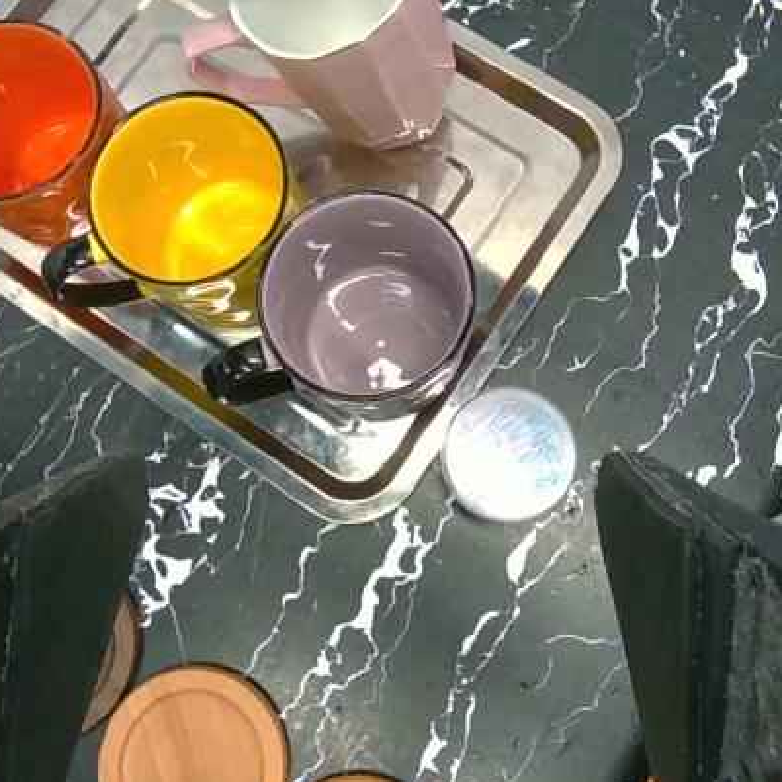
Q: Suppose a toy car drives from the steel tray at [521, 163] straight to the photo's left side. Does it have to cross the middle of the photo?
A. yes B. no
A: A. yes
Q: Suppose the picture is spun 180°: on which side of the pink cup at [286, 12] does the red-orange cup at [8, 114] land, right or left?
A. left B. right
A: B. right
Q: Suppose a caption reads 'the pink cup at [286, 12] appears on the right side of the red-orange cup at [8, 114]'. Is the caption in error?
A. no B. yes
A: A. no
